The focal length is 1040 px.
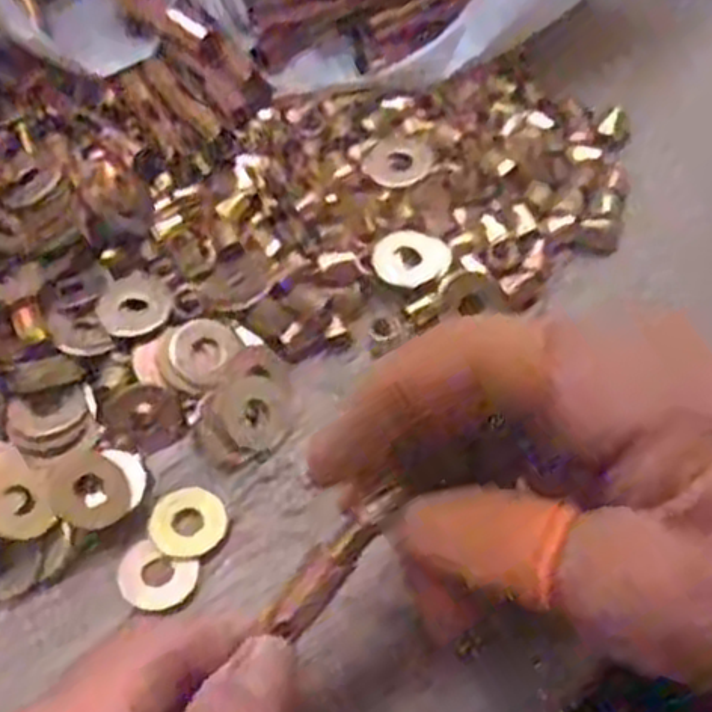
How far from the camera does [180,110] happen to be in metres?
0.34

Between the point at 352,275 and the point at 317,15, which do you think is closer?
the point at 352,275

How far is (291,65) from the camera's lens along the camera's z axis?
0.36 metres

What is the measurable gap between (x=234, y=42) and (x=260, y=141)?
4.0cm

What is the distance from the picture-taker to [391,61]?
352 mm

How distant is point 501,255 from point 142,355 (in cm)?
11.1

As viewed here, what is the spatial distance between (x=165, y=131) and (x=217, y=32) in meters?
0.04

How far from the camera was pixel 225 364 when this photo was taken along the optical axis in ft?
0.97

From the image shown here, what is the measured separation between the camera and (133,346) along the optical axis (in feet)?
0.96

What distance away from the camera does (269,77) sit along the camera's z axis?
0.35 metres

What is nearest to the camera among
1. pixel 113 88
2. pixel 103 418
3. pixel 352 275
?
pixel 103 418

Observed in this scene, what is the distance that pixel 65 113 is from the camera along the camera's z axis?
0.34m

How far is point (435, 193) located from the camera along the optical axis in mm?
329

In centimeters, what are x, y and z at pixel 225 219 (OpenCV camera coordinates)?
(-4.0, -4.1, 31.6)

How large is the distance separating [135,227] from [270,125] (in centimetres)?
6.0

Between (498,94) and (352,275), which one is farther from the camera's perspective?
(498,94)

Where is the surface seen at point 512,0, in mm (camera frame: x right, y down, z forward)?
(50, -114, 340)

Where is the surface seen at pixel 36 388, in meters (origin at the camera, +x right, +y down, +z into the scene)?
(-0.088, 0.009, 0.284)

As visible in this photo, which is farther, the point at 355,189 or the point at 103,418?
the point at 355,189

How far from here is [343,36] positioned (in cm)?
35.9

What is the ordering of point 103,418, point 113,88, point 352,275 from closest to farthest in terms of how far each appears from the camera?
point 103,418
point 352,275
point 113,88

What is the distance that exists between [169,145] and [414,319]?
0.10 metres

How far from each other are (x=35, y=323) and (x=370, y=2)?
0.16 metres
